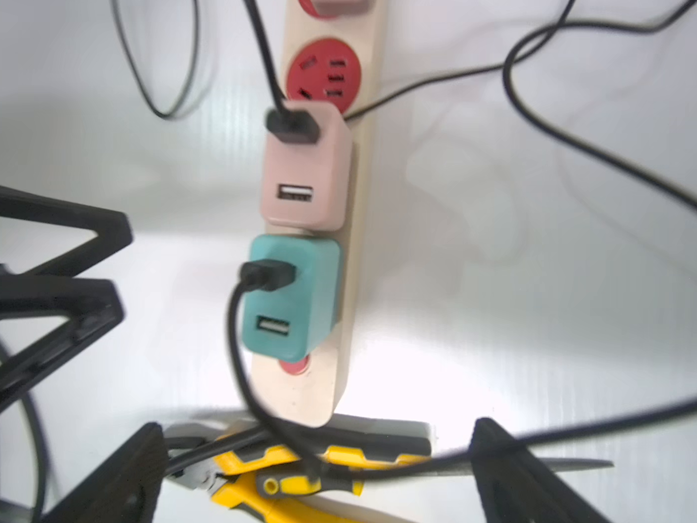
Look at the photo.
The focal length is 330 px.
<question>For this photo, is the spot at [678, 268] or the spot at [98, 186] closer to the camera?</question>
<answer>the spot at [678, 268]</answer>
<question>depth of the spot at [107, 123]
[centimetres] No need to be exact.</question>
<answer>22 centimetres</answer>
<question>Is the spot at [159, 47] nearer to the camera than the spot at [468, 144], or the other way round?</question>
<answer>the spot at [468, 144]</answer>
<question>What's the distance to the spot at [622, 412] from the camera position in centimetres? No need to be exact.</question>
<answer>17 centimetres</answer>
